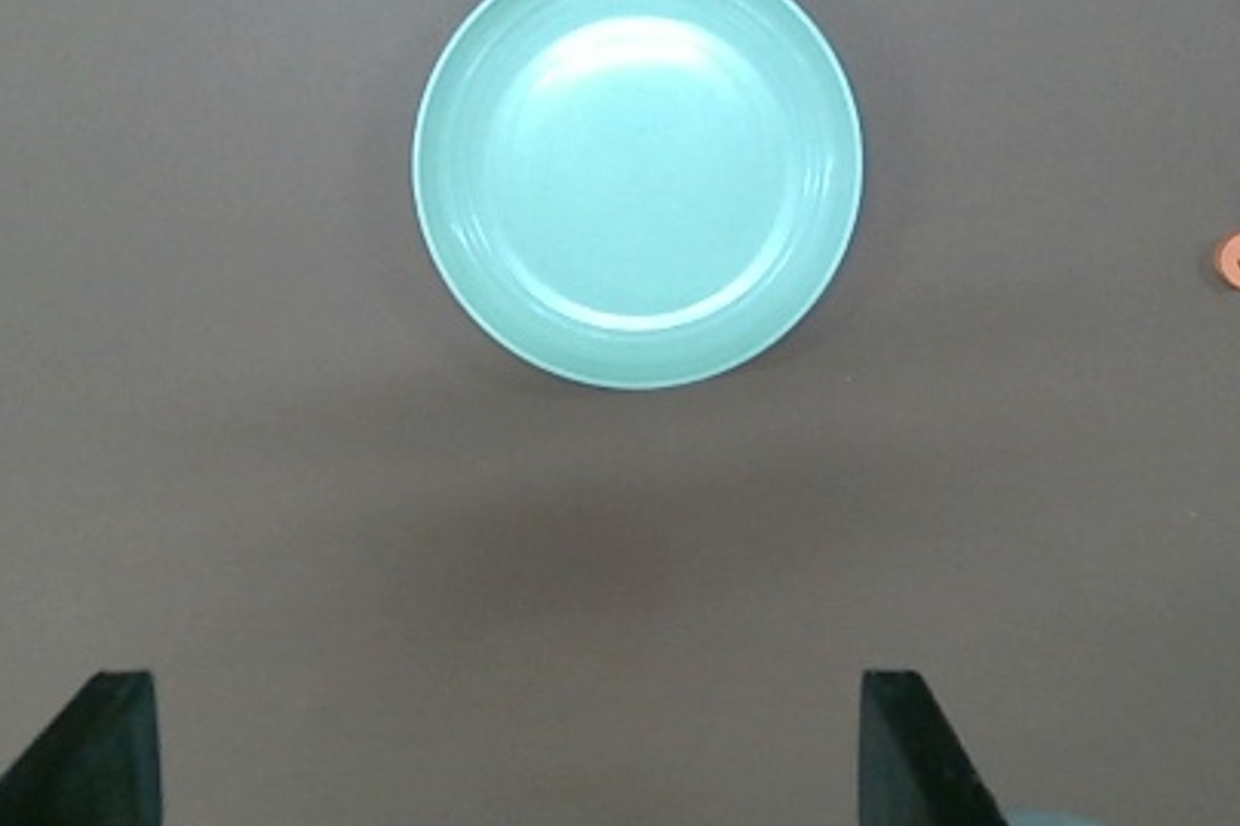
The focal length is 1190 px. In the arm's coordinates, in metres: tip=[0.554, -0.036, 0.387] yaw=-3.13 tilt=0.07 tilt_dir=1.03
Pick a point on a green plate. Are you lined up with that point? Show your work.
Green plate: at (633, 139)
Where the gripper would land: (594, 261)
Error right in the picture ≈ 0.019 m
Error up in the picture ≈ 0.055 m
Picture right, in the arm's axes = (cos(yaw), sin(yaw)) = (cos(-3.13), sin(-3.13)) = (-1.000, -0.012)
Picture up, in the arm's axes = (-sin(yaw), cos(yaw)) = (0.012, -1.000)
Move = error right * picture right + error up * picture up = 0.019 * (-1.000, -0.012) + 0.055 * (0.012, -1.000) = (-0.018, -0.055) m
New position = tip + move = (0.554, -0.036) + (-0.018, -0.055) = (0.536, -0.091) m
Length of the move = sqrt((-0.018)^2 + (-0.055)^2) = 0.058 m
Lined up (within 0.02 m)? 0.058 >= 0.02, so no
